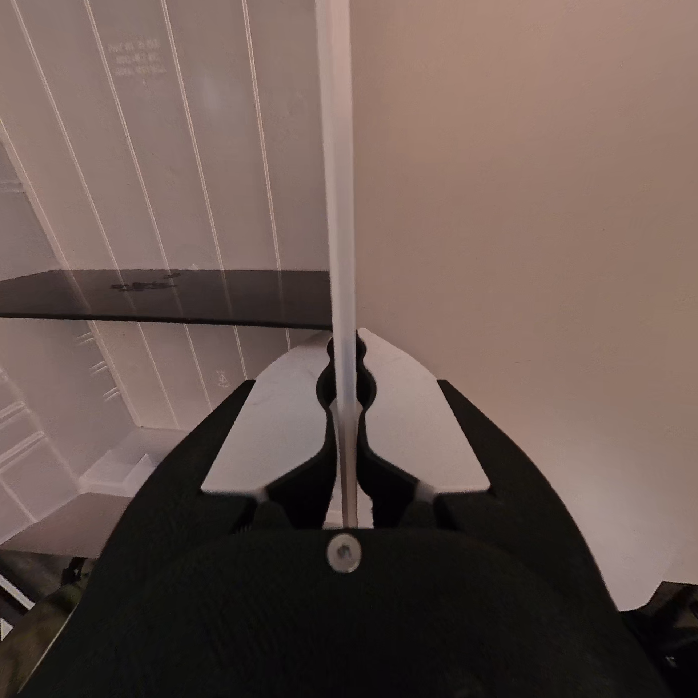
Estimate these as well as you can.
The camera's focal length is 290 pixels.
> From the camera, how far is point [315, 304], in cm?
12.5 cm.
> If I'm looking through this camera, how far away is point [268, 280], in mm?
152 mm.
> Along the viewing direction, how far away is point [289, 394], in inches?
3.5 in.
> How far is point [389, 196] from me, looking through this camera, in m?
0.144 m.
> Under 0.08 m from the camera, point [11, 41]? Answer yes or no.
No.
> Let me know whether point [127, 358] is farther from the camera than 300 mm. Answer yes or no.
No.
